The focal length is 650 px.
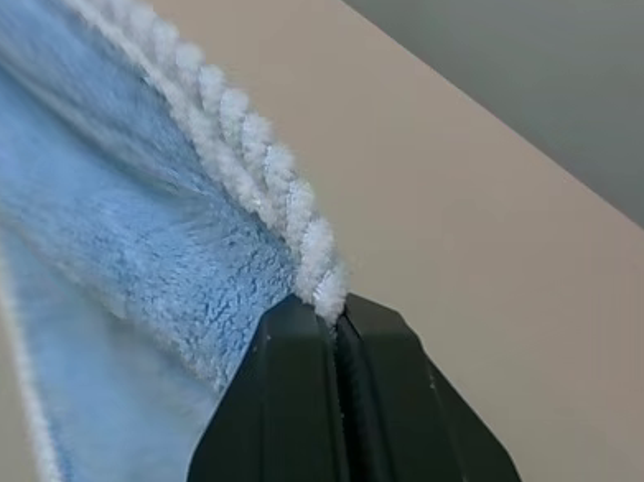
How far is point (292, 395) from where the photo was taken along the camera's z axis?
0.068 m

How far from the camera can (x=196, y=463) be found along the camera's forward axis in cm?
6.6

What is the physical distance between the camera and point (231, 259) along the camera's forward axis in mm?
102

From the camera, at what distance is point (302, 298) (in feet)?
0.295

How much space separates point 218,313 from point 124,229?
3.0 centimetres

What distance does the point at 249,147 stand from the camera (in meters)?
0.098

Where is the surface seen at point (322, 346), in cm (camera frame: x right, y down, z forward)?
(0.0, 1.2, 7.6)

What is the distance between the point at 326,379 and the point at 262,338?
0.011 m

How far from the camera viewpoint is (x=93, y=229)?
13.1cm

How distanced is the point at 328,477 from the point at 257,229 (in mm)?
45

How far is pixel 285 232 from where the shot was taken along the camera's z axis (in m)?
0.092

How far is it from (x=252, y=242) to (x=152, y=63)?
35 millimetres

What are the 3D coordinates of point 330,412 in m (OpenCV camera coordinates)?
(0.001, 0.018, 0.067)

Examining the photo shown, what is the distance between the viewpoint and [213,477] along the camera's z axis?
6.3cm

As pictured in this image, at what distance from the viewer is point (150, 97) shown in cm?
10.5

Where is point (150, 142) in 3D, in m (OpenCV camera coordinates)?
(-0.029, -0.017, 0.109)
